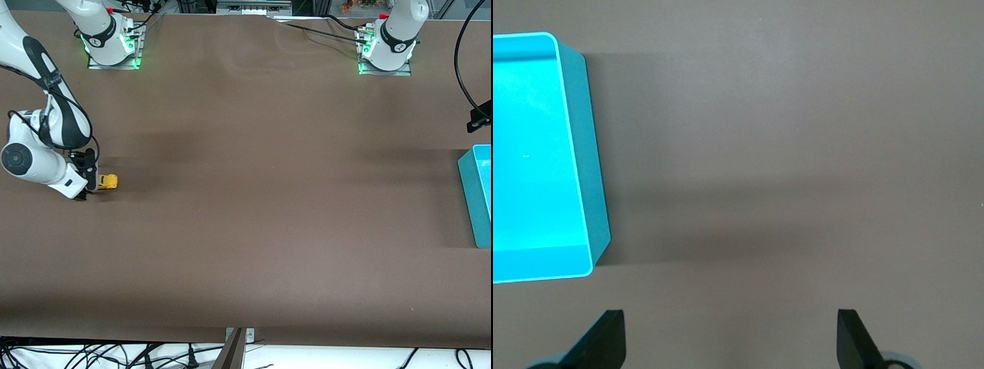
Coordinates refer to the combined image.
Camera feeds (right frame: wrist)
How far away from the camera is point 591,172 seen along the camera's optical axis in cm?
53.6

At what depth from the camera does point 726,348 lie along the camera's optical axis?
0.65m

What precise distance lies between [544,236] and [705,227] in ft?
0.87

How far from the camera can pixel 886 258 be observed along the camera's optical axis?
1.987 feet

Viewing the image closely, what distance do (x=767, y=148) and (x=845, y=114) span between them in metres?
0.13

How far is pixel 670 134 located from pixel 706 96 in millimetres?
81

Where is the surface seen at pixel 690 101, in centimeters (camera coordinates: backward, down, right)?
(-55.2, -12.6, -7.3)

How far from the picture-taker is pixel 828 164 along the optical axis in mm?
571

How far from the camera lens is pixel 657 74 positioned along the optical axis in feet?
1.78

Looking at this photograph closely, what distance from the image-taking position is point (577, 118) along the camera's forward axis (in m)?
0.49

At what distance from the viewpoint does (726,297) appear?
62.3 centimetres

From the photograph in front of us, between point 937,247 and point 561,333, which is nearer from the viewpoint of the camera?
point 937,247

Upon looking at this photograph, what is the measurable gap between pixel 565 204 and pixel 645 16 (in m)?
0.32

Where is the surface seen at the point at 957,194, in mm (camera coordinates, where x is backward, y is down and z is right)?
(-580, 17, 365)

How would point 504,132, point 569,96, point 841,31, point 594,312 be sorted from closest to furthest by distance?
point 569,96, point 841,31, point 504,132, point 594,312

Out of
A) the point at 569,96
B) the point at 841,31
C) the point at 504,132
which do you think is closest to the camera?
the point at 569,96

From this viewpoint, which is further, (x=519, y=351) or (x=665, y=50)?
(x=519, y=351)

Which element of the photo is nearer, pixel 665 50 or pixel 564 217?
pixel 665 50

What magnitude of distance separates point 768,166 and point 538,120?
1.190ft

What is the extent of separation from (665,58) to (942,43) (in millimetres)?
419

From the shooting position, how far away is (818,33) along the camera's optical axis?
0.53 metres

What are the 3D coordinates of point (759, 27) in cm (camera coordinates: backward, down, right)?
(-52.7, -23.3, 3.2)

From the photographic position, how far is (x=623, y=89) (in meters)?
0.55
